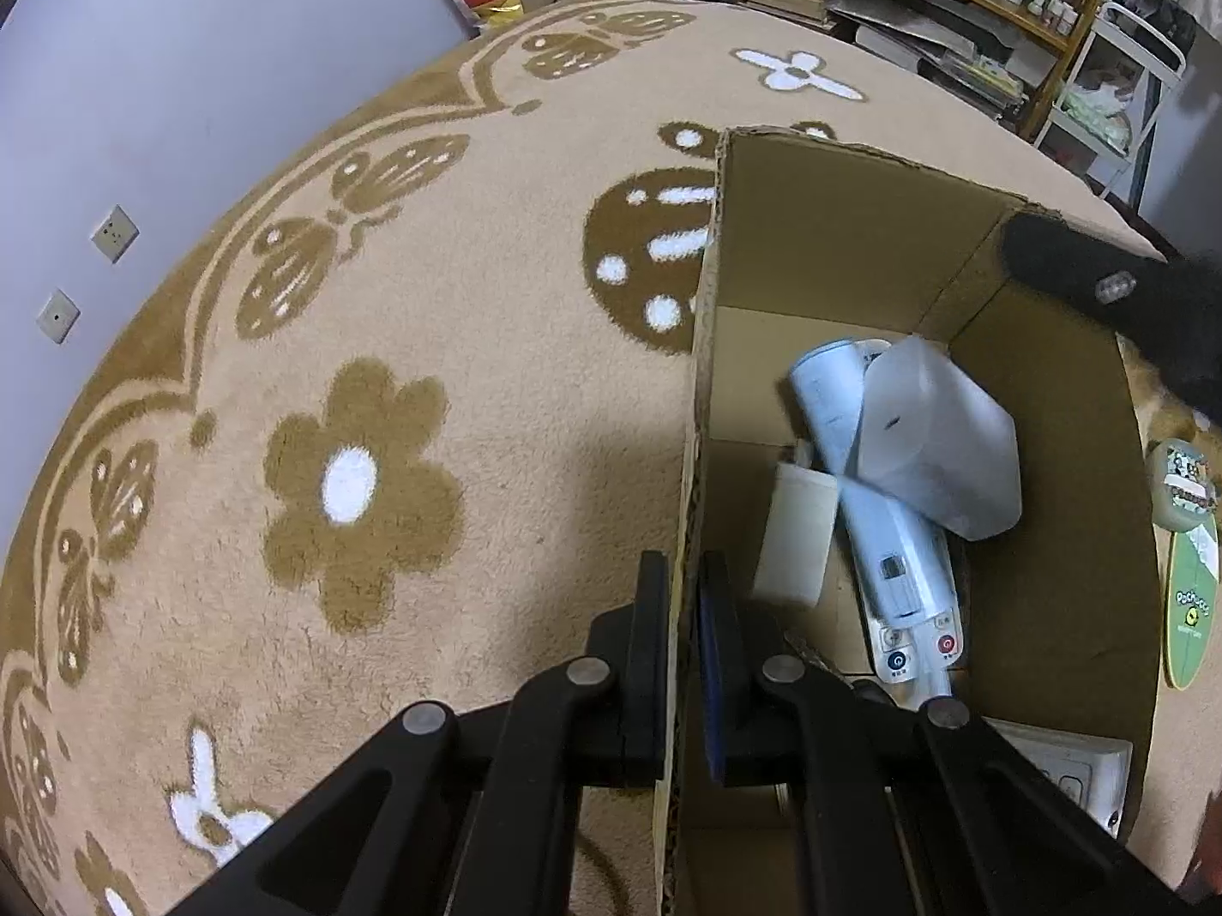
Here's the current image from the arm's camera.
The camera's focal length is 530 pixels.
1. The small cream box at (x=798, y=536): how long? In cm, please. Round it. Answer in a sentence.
Along its longest axis, the small cream box at (x=798, y=536) measures 5 cm.
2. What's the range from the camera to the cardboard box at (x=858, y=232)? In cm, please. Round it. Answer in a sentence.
From where the picture was taken, the cardboard box at (x=858, y=232) is about 19 cm away.
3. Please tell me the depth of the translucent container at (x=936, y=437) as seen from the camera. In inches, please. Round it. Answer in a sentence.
Relative to the camera, the translucent container at (x=936, y=437) sits at a depth of 6 in.
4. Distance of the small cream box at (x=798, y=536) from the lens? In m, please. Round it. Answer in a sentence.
The distance between the lens and the small cream box at (x=798, y=536) is 0.17 m.
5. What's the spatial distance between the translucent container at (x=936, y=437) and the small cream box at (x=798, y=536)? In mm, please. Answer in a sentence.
The actual distance between the translucent container at (x=936, y=437) and the small cream box at (x=798, y=536) is close to 56 mm.
